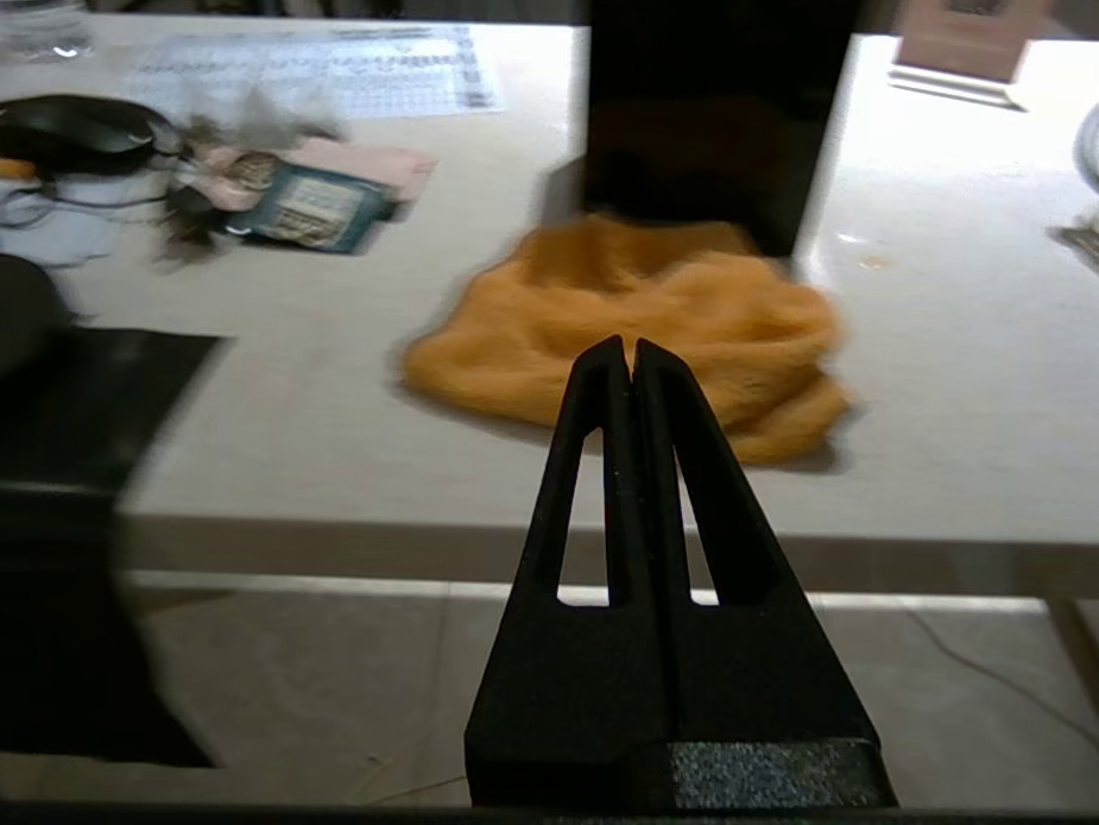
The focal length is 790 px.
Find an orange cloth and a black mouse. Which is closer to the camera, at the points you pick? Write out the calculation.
Orange cloth: at (601, 276), depth ≈ 40.8 cm
Black mouse: at (63, 131), depth ≈ 49.7 cm
Comparison: 40.8 < 49.7
Closer to the camera: orange cloth
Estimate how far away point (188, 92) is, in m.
0.62
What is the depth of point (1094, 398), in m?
0.37
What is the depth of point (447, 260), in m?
0.44
